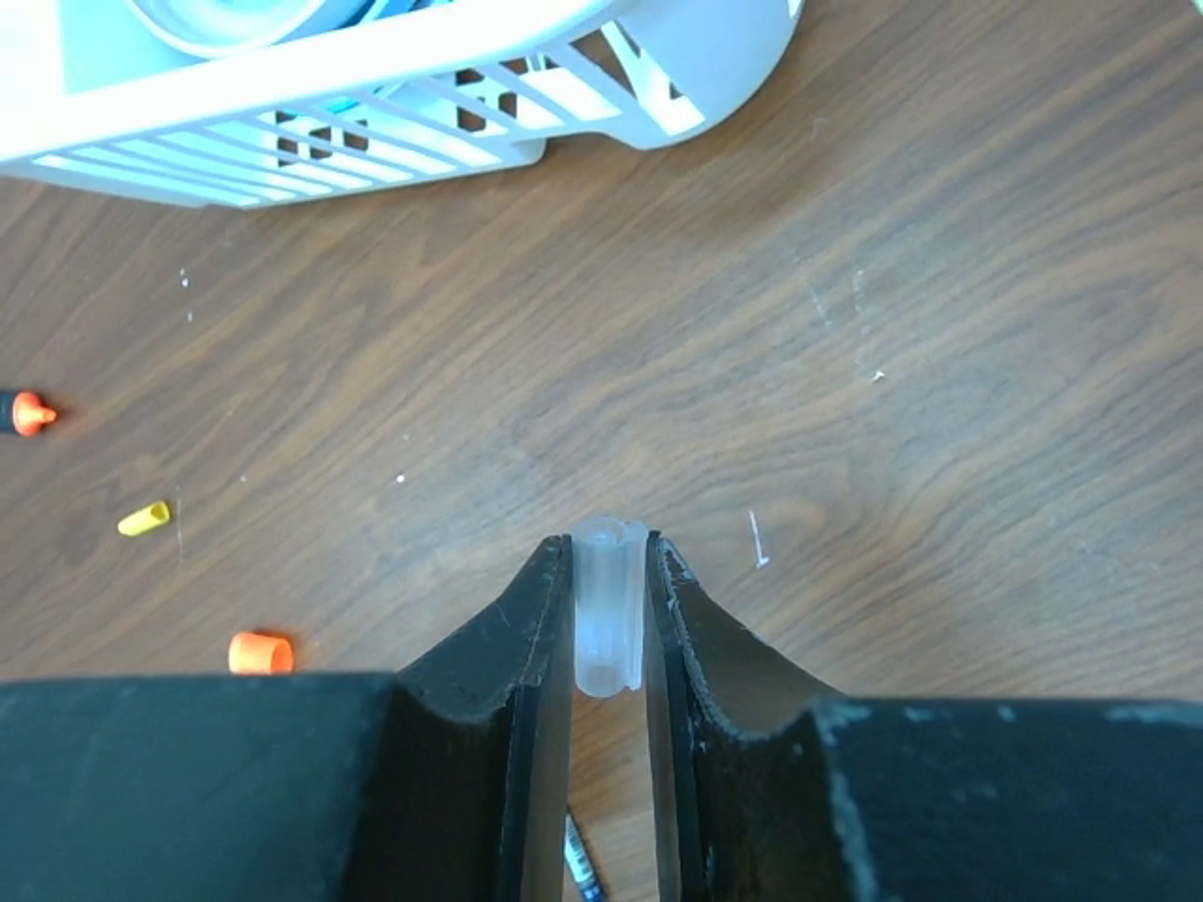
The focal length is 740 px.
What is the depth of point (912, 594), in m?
0.295
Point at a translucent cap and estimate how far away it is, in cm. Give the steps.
Position in the image: (611, 622)
Edge pixels: (610, 517), (610, 696)
Span in the image = 696 - 517 = 179 px
Real span ~ 3.9 cm
Depth = focal length * real span / span in the image = 740 * 3.9 / 179 = 16.1 cm
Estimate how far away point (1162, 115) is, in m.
0.256
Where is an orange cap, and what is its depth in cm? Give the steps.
Position in the image: (260, 651)
Edge pixels: (228, 652), (296, 652)
Span in the image = 296 - 228 = 68 px
Real span ~ 3.7 cm
Depth = focal length * real span / span in the image = 740 * 3.7 / 68 = 40.3 cm
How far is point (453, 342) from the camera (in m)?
0.358
